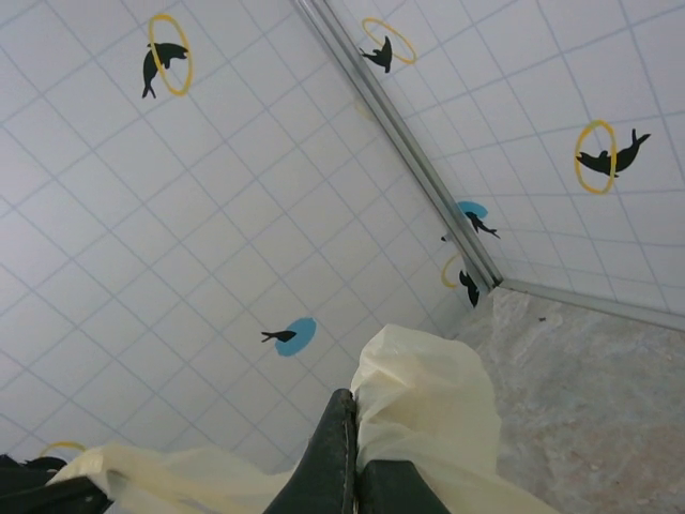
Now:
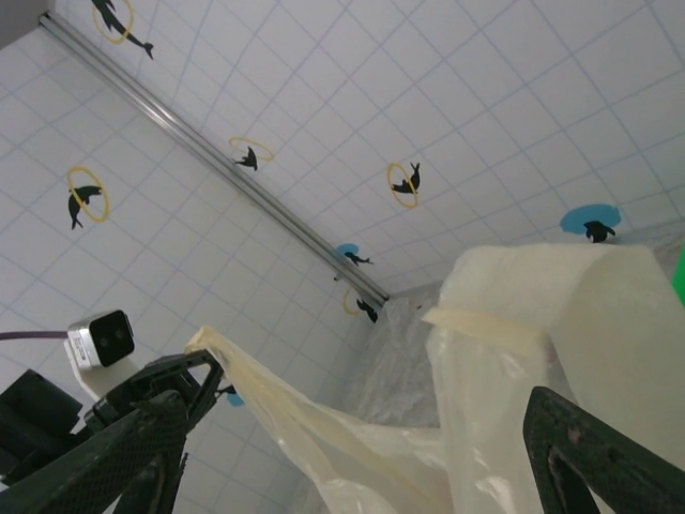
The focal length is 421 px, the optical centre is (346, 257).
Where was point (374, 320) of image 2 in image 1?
[473, 303]
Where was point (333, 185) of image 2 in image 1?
[487, 125]
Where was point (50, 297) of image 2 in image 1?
[103, 176]
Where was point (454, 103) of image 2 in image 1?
out of view
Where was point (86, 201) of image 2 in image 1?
[165, 64]
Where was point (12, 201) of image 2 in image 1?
[78, 44]
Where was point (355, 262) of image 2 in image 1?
[475, 227]
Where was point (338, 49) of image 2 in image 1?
out of view
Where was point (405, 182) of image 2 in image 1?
[605, 155]
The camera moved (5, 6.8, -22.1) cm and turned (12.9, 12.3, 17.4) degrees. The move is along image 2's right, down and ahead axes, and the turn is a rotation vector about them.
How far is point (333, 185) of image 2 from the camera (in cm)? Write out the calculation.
In image 1: (487, 125)
Lens distortion: small
Corrected for the turn = (487, 125) rotated by (-12.9, -12.3, -17.4) degrees = (361, 206)
Shift in x = 361 - 333 = 28 px
Pixels from centre = 361 - 346 = 15 px
Depth = (focal length * move right - pixels from centre * move ahead) / shift = (421 * 5 - 15 * (-22.1)) / 28 = (2105 - (-331.5)) / 28 = 2436.5 / 28 = 87.0 cm
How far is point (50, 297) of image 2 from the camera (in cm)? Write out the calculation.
In image 1: (103, 176)
Lens distortion: small
Corrected for the turn = (103, 176) rotated by (-12.9, -12.3, -17.4) degrees = (-38, 370)
Shift in x = -38 - 50 = -88 px
Pixels from centre = -38 - 346 = -384 px
Depth = (focal length * move right - pixels from centre * move ahead) / shift = (421 * 5 - (-384) * (-22.1)) / (-88) = (2105 - 8486.4) / (-88) = -6381.4 / (-88) = 72.5 cm
